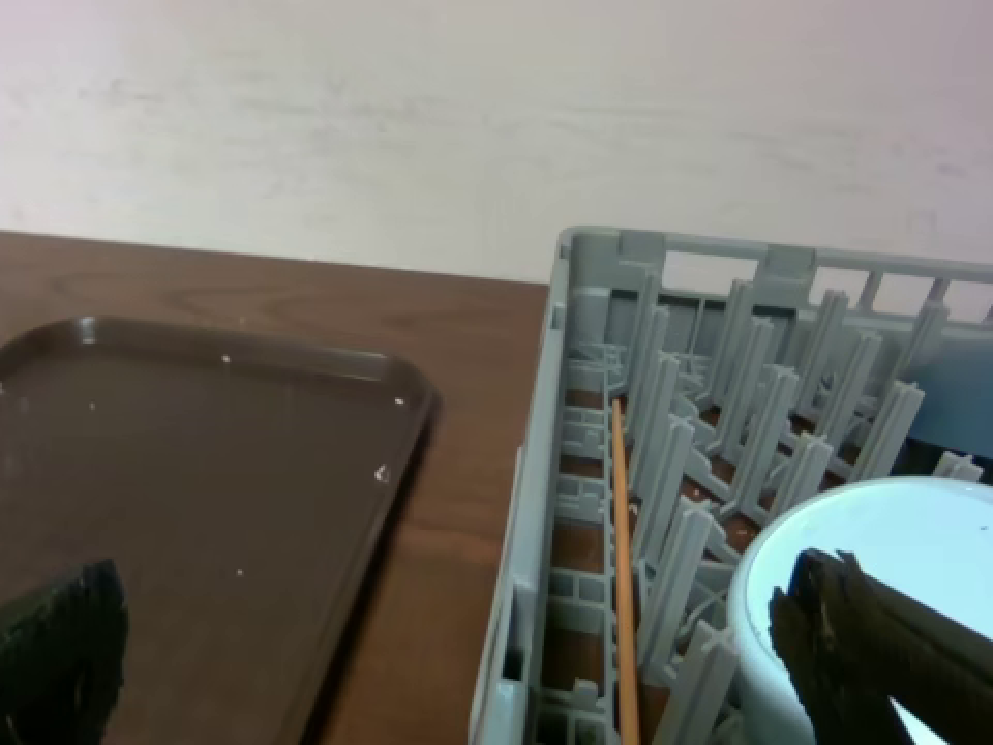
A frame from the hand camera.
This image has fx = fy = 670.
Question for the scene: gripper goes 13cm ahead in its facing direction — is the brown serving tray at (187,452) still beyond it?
Yes.
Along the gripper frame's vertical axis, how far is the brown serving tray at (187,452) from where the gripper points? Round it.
13cm down.
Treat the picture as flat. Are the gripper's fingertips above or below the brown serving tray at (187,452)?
Below.
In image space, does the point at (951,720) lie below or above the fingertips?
Below.
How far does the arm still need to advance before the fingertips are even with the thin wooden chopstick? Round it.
11cm.
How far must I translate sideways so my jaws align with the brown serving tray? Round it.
15cm left.
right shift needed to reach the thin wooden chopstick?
Yes.
